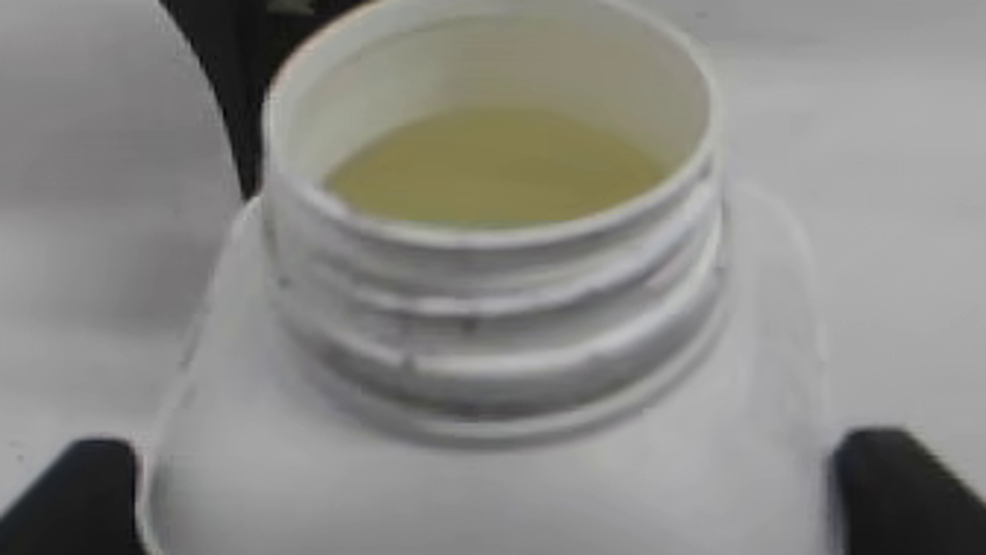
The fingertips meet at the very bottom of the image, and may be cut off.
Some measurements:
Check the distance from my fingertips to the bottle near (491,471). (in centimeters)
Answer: 2.0 cm
